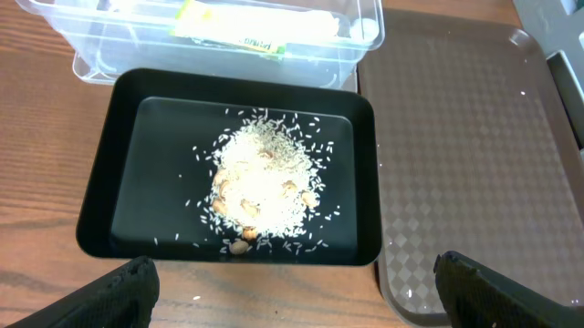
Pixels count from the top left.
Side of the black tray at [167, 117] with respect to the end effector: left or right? Relative to the gripper, the black tray at [167, 117] is on the left.
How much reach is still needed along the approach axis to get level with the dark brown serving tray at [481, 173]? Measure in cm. For the fingertips to be even with the dark brown serving tray at [481, 173], the arm must advance 25.8 centimetres.
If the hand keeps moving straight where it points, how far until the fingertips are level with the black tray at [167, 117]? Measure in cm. The remaining forward travel before the fingers are even with the black tray at [167, 117] is 24.6 centimetres.
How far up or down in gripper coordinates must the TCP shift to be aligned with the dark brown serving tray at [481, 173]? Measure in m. The gripper's vertical error to the dark brown serving tray at [481, 173], expressed in its own frame, is 0.101 metres down.
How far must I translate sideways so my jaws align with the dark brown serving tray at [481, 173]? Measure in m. Centering the tool tip on the dark brown serving tray at [481, 173] calls for a sideways translation of 0.235 metres to the right.
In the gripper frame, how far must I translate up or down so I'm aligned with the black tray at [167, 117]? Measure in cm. The gripper's vertical error to the black tray at [167, 117], expressed in its own frame, is 2.4 centimetres down.
